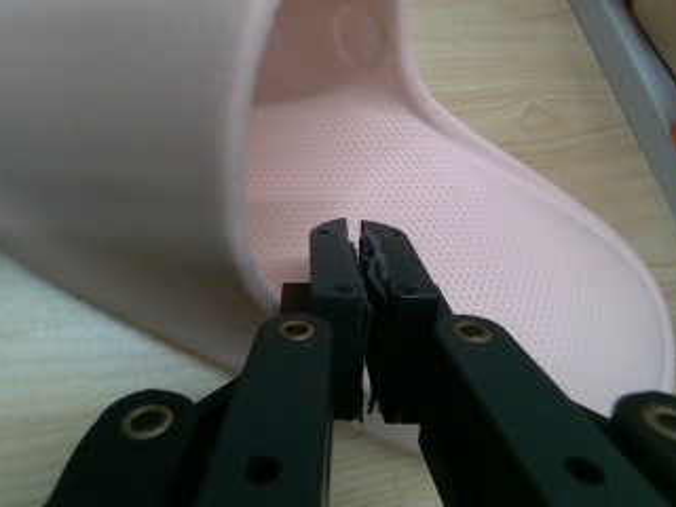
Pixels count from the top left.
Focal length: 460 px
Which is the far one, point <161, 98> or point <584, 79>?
Point <584, 79>

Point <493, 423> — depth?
5.6 cm

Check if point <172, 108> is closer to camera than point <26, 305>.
Yes

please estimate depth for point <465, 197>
15.3 cm

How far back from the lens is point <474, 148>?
16.8 cm

